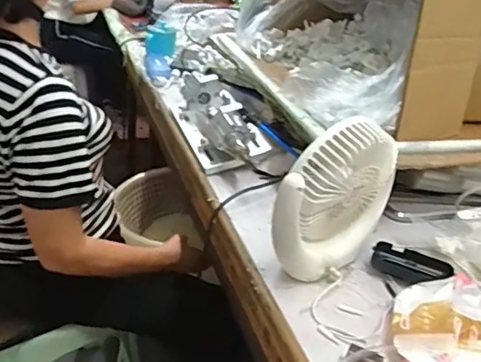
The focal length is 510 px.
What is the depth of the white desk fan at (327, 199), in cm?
66.4
